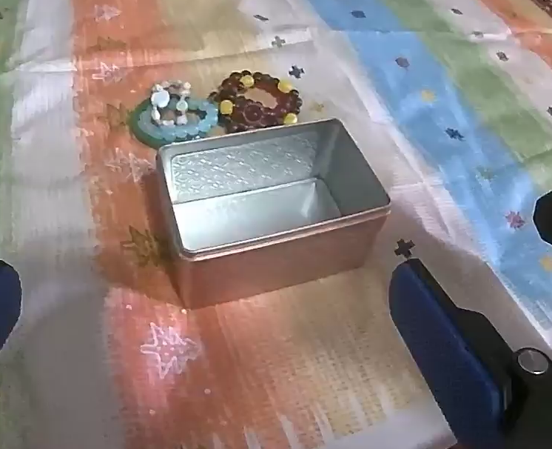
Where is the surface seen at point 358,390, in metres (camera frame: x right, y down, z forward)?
(0.055, 0.108, 0.279)

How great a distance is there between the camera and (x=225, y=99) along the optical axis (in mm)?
428

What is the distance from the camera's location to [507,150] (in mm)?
451

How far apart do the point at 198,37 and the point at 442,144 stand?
0.297 metres

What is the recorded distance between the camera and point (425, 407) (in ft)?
0.893

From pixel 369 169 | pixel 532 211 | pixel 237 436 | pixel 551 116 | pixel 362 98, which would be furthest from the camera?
pixel 551 116

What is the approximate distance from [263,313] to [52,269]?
15.1 cm

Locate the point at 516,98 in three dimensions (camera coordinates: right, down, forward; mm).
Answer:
(314, -143, 510)

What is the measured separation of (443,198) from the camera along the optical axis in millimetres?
389

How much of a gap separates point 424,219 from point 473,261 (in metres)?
0.054

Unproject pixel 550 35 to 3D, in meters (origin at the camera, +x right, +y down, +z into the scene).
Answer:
(0.495, -0.294, 0.642)

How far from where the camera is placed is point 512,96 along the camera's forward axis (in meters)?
0.513

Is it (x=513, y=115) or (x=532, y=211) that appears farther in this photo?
(x=513, y=115)

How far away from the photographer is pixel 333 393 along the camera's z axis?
27.6 cm

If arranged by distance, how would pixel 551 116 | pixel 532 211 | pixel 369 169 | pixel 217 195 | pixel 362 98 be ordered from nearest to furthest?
pixel 369 169 → pixel 217 195 → pixel 532 211 → pixel 362 98 → pixel 551 116

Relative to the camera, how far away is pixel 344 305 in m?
0.322

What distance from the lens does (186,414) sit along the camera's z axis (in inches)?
10.10

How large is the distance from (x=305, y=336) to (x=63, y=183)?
8.84 inches

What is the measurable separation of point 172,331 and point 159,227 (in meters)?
0.086

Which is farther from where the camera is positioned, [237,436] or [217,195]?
[217,195]

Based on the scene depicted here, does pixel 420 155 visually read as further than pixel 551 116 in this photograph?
No

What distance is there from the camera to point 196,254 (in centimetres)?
25.9

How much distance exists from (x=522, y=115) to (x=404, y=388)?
15.00 inches
